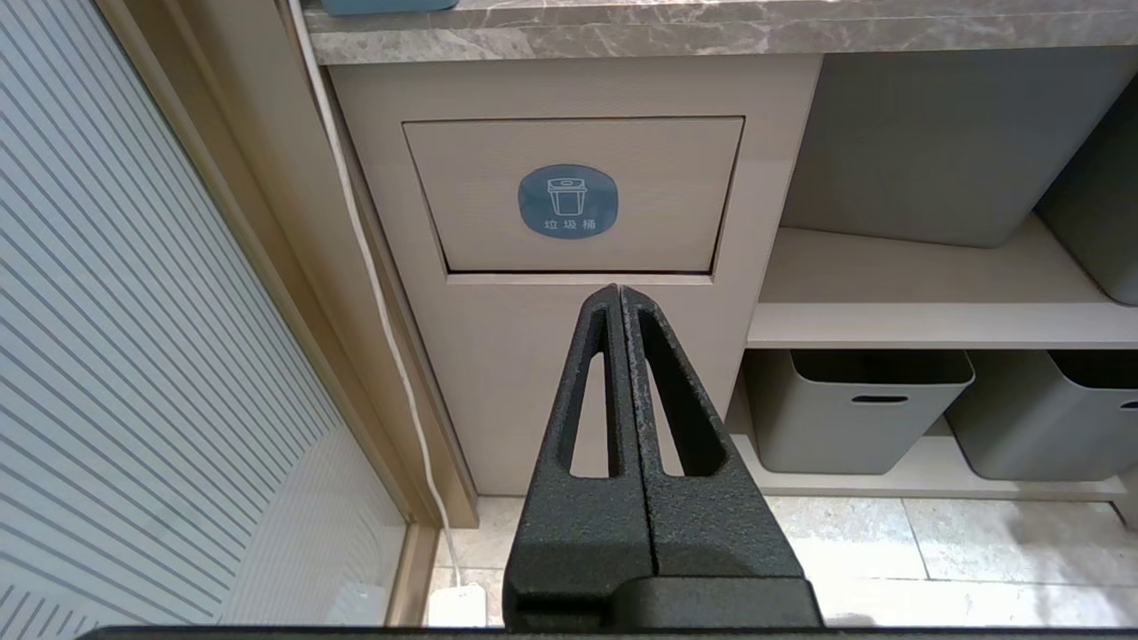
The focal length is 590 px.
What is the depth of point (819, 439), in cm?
95.4
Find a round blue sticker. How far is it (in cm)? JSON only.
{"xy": [566, 194], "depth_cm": 57.1}
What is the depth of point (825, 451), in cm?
98.0
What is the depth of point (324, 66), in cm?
46.3
